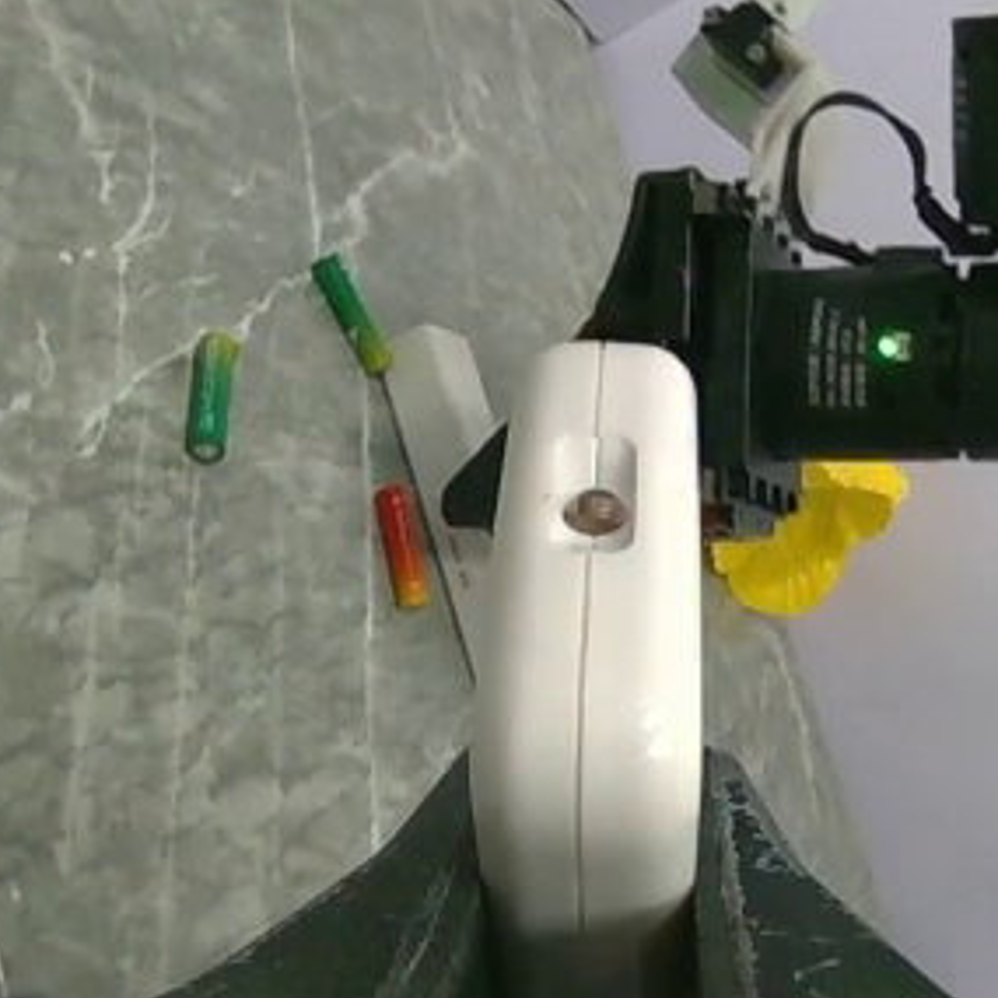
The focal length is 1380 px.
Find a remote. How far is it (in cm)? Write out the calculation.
Pixel: (597, 639)
Opposite edges: (477, 843), (695, 843)
Apparent size = 695 - 477 = 218 px
Real size ~ 1.6 cm
Distance from the camera = focal length * real size / apparent size = 1380 * 1.6 / 218 = 10.1 cm
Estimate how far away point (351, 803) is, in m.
0.393
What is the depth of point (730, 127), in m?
0.409
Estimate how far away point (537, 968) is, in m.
0.104
